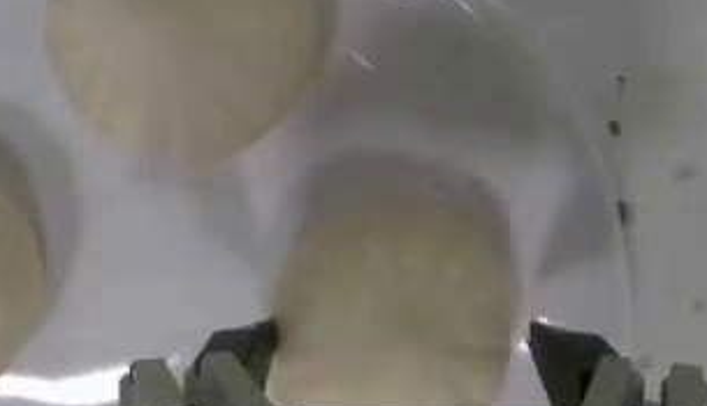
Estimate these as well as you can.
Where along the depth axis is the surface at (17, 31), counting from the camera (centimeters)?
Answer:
approximately 23.5 cm
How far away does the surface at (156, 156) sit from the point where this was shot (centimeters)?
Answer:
approximately 23.8 cm
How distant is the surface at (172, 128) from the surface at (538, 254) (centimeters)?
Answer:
approximately 12.5 cm
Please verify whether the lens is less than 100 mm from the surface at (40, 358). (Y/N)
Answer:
N
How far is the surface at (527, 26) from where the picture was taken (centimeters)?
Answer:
approximately 23.8 cm
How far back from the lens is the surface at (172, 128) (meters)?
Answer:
approximately 0.233 m
